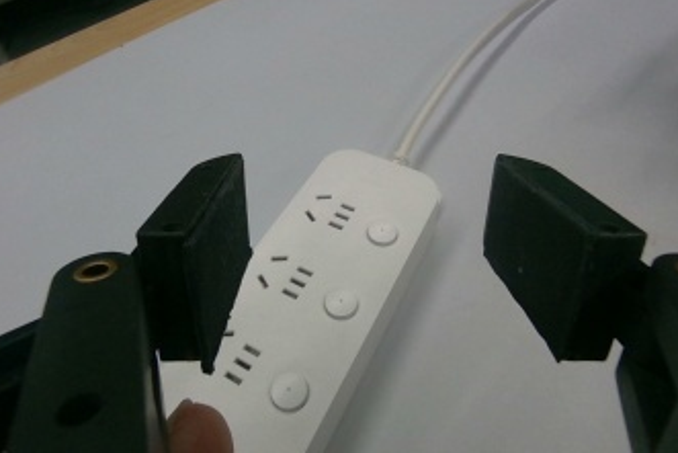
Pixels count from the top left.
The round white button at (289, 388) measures 1.4 cm across.
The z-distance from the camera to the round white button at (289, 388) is 17.3 cm.
